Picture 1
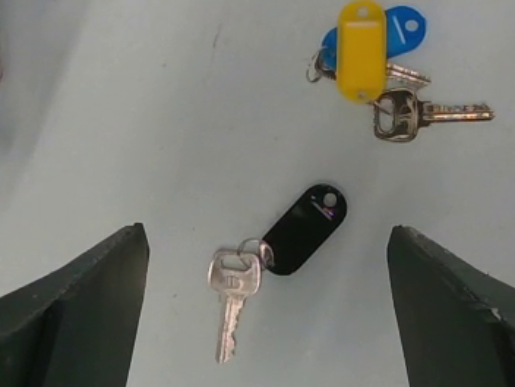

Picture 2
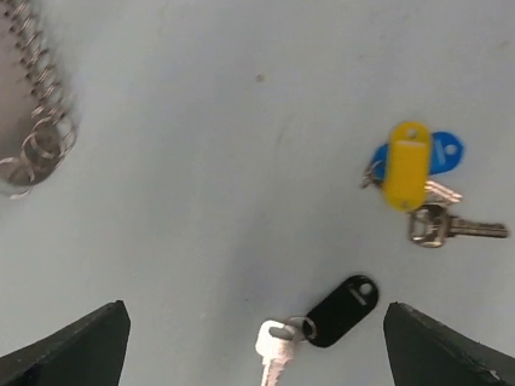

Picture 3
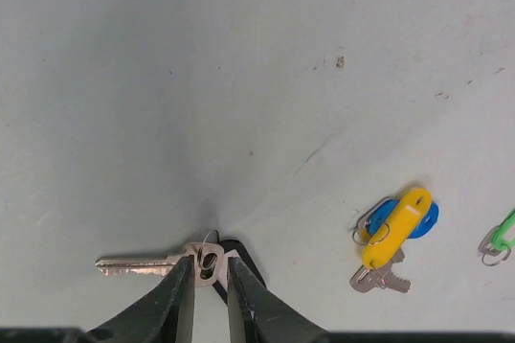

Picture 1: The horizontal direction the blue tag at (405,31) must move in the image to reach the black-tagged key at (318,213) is left.
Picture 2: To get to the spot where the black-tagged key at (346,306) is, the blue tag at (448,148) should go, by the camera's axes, 5.5 cm left, 8.6 cm down and 0.4 cm forward.
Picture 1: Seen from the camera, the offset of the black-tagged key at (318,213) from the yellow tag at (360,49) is 1.9 cm left, 7.4 cm down and 0.2 cm forward.
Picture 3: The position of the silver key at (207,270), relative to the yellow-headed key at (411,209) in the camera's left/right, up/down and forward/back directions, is 10.1 cm left, 2.8 cm down and 1.7 cm back.
